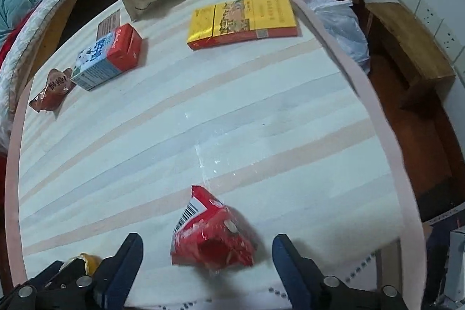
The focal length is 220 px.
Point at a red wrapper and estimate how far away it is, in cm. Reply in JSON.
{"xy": [209, 239], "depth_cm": 12.3}
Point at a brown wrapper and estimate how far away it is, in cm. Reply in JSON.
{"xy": [59, 84], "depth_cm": 24.7}
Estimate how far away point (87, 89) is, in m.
0.235
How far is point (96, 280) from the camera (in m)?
0.074
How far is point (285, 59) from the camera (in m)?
0.153
